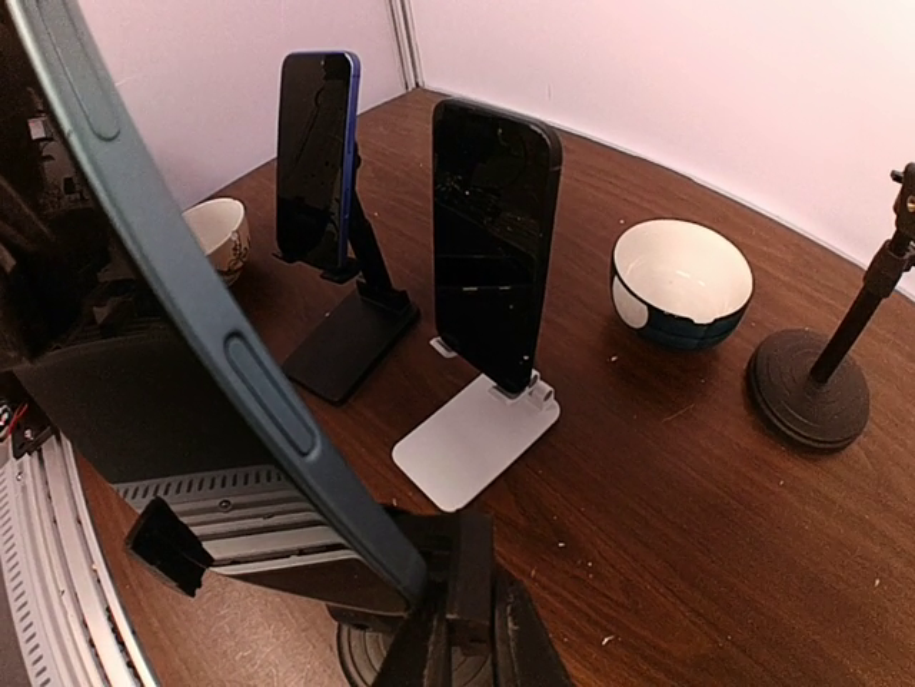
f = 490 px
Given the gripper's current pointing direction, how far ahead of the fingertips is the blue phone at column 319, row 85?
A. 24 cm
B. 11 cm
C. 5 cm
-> A
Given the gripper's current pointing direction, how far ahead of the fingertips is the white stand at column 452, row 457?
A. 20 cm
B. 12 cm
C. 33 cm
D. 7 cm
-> A
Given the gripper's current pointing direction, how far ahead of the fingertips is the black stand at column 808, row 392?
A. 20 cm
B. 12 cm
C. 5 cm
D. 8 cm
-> A
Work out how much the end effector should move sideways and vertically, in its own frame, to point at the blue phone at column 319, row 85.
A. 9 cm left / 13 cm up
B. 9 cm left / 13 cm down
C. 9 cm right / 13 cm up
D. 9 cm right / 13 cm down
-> A
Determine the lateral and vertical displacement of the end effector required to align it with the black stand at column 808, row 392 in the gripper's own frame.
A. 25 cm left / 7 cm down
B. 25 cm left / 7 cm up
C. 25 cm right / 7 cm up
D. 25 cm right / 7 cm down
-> D
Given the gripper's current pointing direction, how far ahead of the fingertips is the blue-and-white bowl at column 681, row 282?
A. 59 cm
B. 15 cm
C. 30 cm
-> C
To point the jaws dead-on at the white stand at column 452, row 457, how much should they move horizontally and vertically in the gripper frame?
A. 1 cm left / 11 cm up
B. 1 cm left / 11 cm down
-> B
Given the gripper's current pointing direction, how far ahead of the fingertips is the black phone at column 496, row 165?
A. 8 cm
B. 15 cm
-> B
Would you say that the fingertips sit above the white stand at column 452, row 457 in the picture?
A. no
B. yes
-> A
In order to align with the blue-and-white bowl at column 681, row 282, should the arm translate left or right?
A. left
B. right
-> B
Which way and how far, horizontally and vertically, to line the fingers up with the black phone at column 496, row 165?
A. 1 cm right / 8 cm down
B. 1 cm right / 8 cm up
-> B
